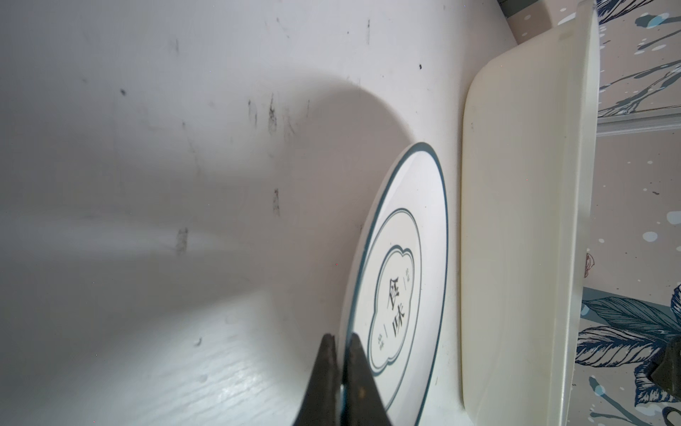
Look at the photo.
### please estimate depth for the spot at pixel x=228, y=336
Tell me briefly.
Looking through the camera, the spot at pixel x=228, y=336 is about 10.1 cm away.

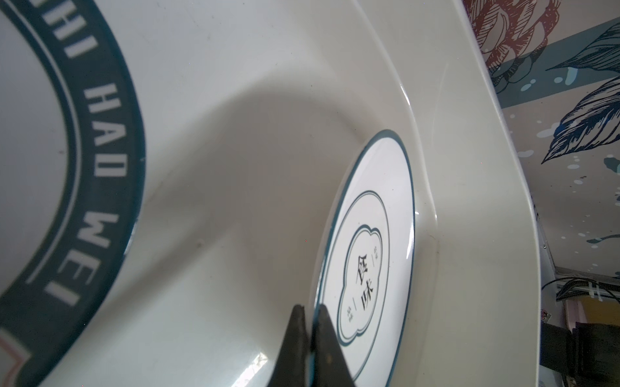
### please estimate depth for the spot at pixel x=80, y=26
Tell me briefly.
Looking through the camera, the spot at pixel x=80, y=26 is about 7.2 cm away.

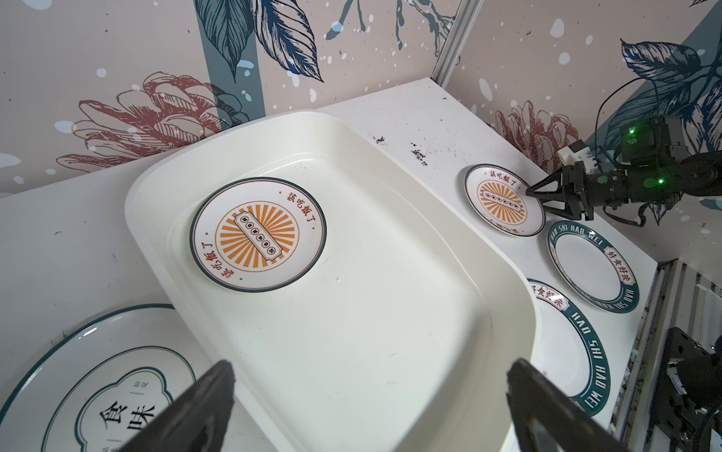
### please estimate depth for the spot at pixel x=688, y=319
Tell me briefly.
Looking through the camera, the spot at pixel x=688, y=319 is about 52.0 cm away.

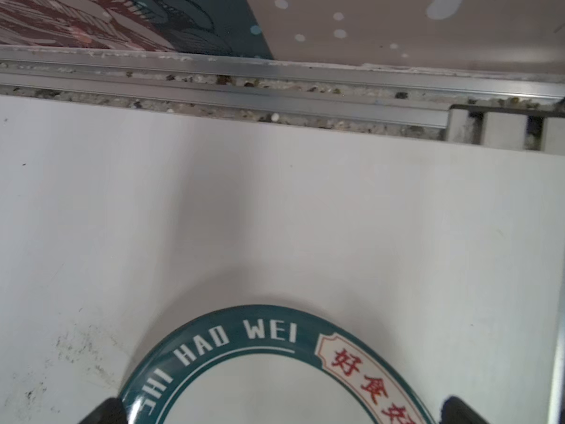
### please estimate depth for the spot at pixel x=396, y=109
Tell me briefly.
Looking through the camera, the spot at pixel x=396, y=109 is about 19.4 cm away.

